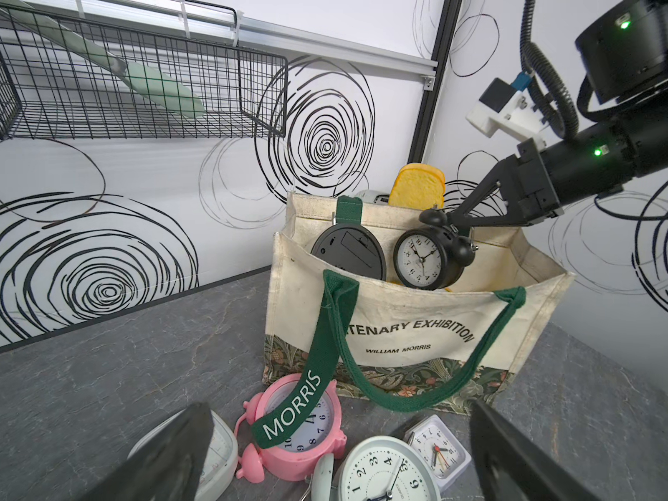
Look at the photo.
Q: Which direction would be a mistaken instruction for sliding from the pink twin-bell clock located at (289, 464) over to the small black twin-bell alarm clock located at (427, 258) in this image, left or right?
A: Left
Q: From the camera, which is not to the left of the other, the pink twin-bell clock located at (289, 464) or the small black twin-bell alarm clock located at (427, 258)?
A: The small black twin-bell alarm clock
